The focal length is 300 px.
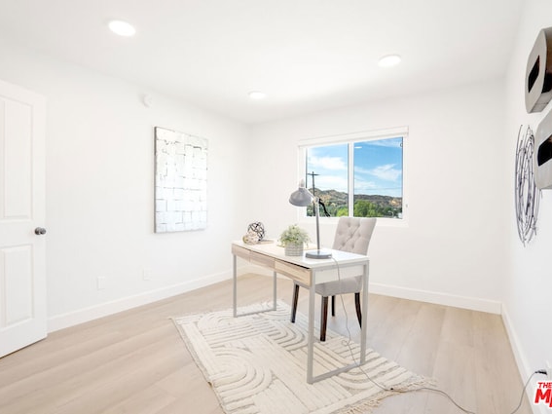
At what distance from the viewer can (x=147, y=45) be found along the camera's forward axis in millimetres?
2455

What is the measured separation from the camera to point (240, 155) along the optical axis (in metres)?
4.79

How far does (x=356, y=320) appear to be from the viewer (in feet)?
9.50

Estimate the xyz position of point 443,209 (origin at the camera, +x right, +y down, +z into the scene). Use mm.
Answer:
(1841, 32, 3407)

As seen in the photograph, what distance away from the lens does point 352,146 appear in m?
4.09

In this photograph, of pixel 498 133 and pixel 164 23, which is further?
pixel 498 133

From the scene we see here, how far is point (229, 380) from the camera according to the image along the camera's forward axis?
189cm

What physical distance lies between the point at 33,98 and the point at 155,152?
1225mm

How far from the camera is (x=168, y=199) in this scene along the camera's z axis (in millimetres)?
3559

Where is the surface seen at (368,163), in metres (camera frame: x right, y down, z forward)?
(1.20, -0.57, 3.99)

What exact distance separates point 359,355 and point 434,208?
2.00 meters

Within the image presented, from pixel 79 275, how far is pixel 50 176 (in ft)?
3.03

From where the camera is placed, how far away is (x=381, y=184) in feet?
12.8

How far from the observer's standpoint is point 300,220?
177 inches

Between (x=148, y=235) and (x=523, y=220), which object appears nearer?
(x=523, y=220)

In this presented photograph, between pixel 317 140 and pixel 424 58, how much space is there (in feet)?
5.79

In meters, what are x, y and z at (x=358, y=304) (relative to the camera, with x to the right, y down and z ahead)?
(0.72, 0.85, 2.69)

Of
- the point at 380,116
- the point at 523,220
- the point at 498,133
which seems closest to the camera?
the point at 523,220

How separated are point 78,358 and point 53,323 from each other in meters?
0.67

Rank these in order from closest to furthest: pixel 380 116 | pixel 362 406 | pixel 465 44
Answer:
pixel 362 406, pixel 465 44, pixel 380 116

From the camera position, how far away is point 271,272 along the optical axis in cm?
472

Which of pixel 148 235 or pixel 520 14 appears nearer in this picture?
pixel 520 14

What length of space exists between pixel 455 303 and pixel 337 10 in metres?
3.07
